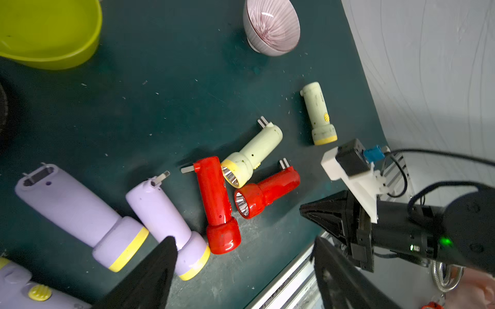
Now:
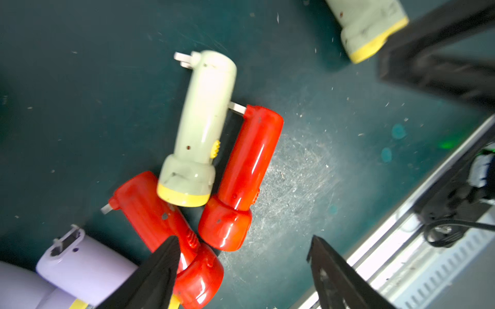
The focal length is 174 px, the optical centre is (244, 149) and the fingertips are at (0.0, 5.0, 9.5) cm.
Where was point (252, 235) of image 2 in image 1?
[252, 224]
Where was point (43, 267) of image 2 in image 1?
[140, 191]
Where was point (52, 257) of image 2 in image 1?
[151, 185]
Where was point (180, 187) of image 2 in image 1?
[243, 169]
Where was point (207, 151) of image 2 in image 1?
[257, 162]
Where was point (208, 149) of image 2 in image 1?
[257, 162]
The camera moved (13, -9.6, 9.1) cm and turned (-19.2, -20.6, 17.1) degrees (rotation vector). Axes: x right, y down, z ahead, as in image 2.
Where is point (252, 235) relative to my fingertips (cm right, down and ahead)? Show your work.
In image 1: (252, 224)
Lens distortion: small
Without the rotation = (252, 224) rotated by (19.2, 20.6, -17.1) degrees = (329, 151)
Shift in y = 151 - 235 = -84 px
Pixels from centre = 151 - 149 = 2 px
Depth = (focal length × move down - pixels from centre × move ahead) / shift = (174 × (-9.6) - 2 × 9.1) / (-84) = (-1670.4 - 18.2) / (-84) = -1688.6 / (-84) = 20.1 cm
Right of the camera ≈ 0.9 cm
Down from the camera ≈ 9.4 cm
From the fingertips = (right, down, depth) - fingertips = (0.9, 9.4, 20.1) - (0.0, 5.0, 9.5) = (0.9, 4.4, 10.6) cm
Is that point where the fingertips would close? no
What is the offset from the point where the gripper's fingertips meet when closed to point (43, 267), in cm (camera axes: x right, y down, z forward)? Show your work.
In image 1: (140, 191)
Lens distortion: small
Without the rotation = (140, 191) rotated by (19.2, 20.6, -17.1) degrees = (220, 146)
Shift in x = 220 - 43 = 177 px
Pixels from centre = 220 - 244 = -24 px
Depth = (focal length × move right - pixels from centre × move ahead) / shift = (174 × 13 - (-24) × 9.1) / 177 = (2262 - (-218.4)) / 177 = 2480.4 / 177 = 14.0 cm
Right of the camera ≈ -16.2 cm
Down from the camera ≈ 9.0 cm
From the fingertips = (right, down, depth) - fingertips = (-16.2, 9.0, 14.0) - (0.0, 5.0, 9.5) = (-16.2, 4.0, 4.5) cm
Is that point where the fingertips would close? no
